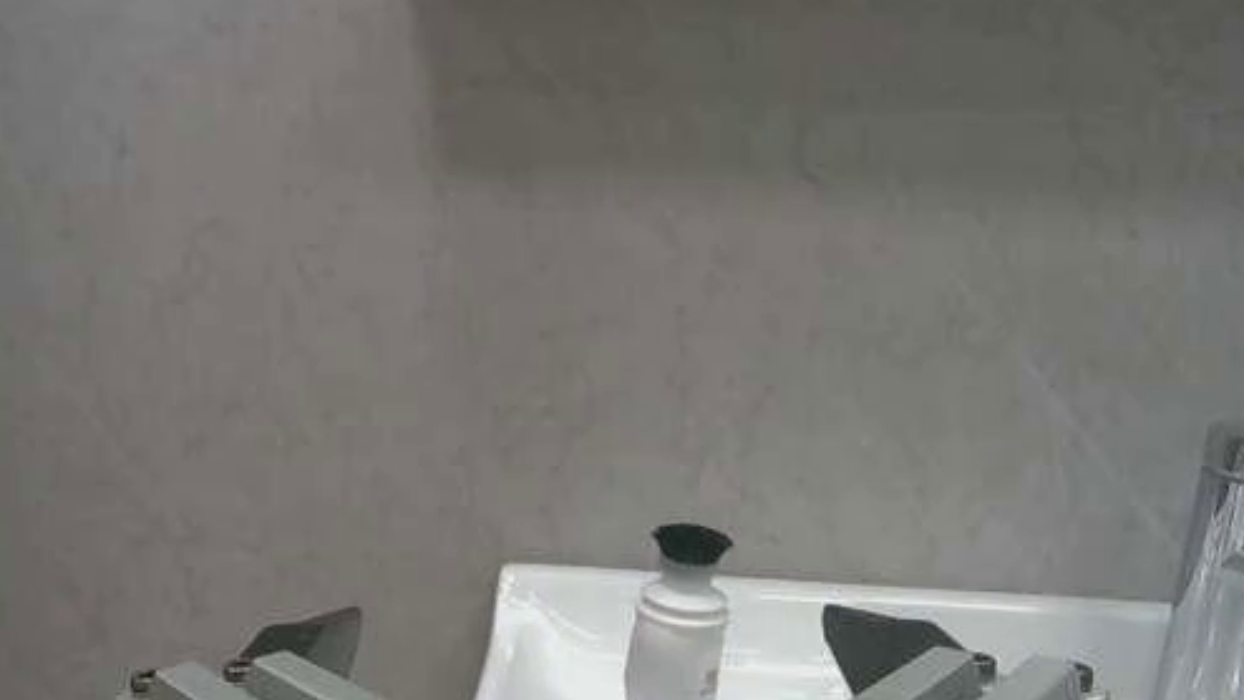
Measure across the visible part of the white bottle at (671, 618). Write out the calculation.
Physical size: about 3.6 cm
Endpoints: (639, 613), (726, 627)
Apparent size = sqrt((726 - 639)^2 + (627 - 613)^2) = 88 px
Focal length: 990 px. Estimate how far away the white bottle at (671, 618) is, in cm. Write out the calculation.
Depth = focal length * physical size / apparent size = 990 * 3.6 / 88 = 40.5 cm
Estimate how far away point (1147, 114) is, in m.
0.560
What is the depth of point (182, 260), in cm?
60.6
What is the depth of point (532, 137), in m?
0.582
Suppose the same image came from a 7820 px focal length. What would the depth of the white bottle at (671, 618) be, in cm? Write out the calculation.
Depth = focal length * physical size / apparent size = 7820 * 3.6 / 88 = 319.9 cm
